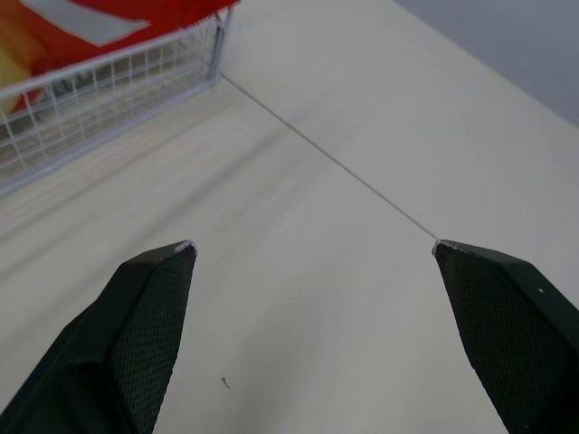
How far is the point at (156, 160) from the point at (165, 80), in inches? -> The real-world distance between the point at (156, 160) and the point at (165, 80) is approximately 3.1 in.
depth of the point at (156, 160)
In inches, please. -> The point at (156, 160) has a depth from the camera of 9.8 in.
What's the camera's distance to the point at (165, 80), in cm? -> The point at (165, 80) is at a depth of 28.4 cm.
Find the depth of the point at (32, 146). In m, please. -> The depth of the point at (32, 146) is 0.219 m.
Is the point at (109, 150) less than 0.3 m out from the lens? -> yep
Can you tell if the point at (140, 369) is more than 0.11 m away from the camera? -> nope
